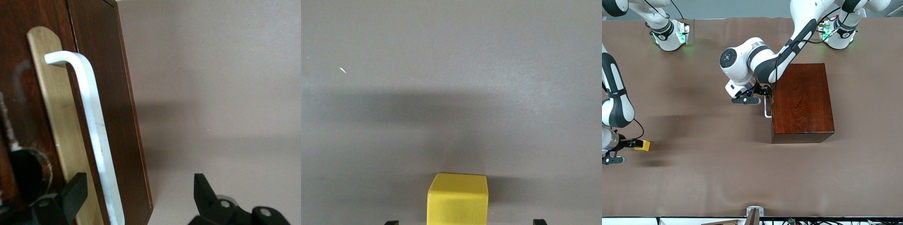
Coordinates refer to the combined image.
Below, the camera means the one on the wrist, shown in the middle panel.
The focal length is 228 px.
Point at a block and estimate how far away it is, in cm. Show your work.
Pixel: (457, 211)
Opposite edges: (427, 209), (487, 212)
Span in the image = √((487 - 427)² + (212 - 209)²) = 60 px
Physical span ≈ 4.9 cm
Depth = focal length · physical span / span in the image = 228 · 4.9 / 60 = 18.6 cm
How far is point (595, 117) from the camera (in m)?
0.218
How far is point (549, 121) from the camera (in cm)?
21.7
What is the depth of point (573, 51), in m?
0.206
